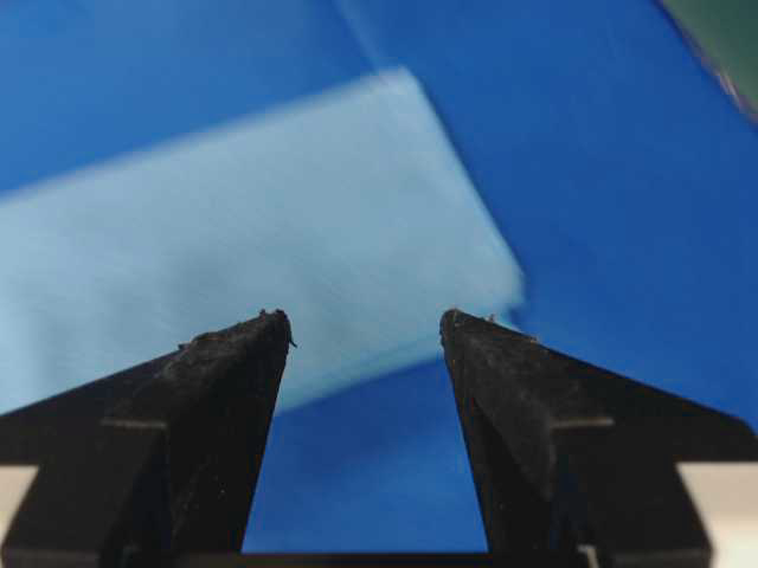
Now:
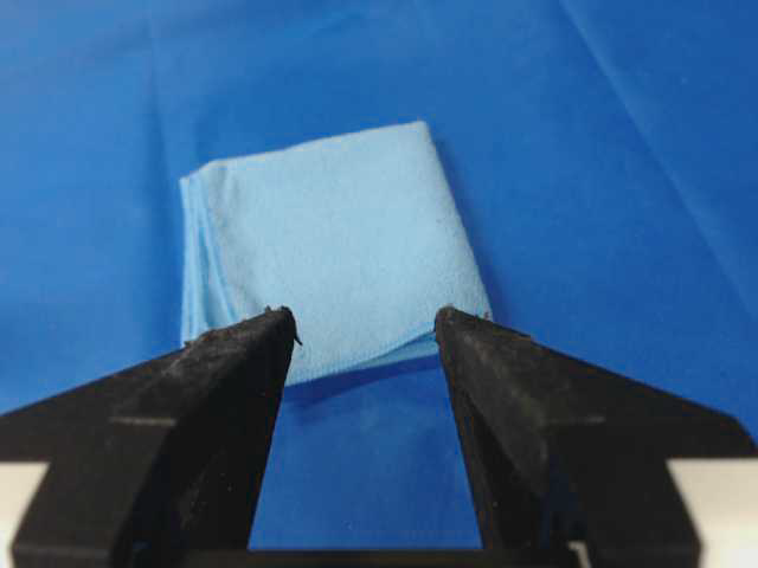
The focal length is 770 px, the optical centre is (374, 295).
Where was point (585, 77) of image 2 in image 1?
[350, 55]
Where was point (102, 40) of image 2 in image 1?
out of view
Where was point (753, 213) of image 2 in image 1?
[547, 219]
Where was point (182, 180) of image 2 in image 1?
out of view
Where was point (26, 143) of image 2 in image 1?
out of view
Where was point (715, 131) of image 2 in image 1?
[500, 115]
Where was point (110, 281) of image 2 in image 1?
out of view
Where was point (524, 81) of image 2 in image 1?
[278, 67]
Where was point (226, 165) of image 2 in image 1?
out of view
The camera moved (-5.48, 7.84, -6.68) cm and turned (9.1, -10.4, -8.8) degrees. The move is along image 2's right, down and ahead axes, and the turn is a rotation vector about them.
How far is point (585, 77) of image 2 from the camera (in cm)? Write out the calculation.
In image 1: (350, 55)
Lens distortion: small
Corrected for the turn = (350, 55) rotated by (-9.1, 10.4, 8.8) degrees = (516, 191)
Parallax in y = 191 - 77 = 114 px
Pixels from centre = 191 - 295 = -104 px
Depth = (focal length * move down - pixels from centre * move ahead) / parallax = (770 * 7.84 - (-104) * (-6.68)) / 114 = (6036.8 - 694.72) / 114 = 5342.08 / 114 = 46.9 cm
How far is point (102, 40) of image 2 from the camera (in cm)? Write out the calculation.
In image 1: out of view, so can't triangulate
Depth ≈ 54.3 cm
